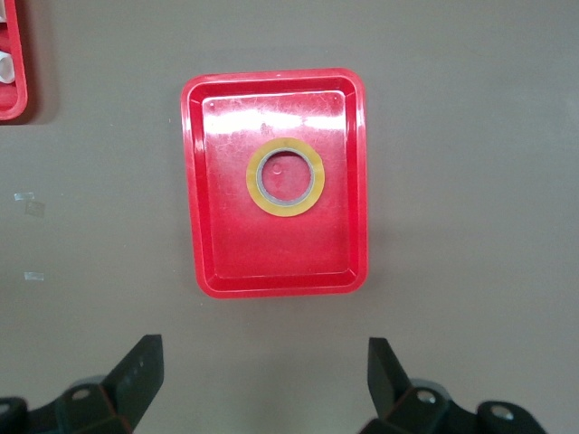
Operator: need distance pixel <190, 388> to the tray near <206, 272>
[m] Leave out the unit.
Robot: 0.220
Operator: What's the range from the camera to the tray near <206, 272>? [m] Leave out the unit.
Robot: 0.546
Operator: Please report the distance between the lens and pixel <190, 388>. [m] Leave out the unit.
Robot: 0.600
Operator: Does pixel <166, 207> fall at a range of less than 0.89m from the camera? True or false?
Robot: true
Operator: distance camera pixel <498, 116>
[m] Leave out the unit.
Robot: 0.530
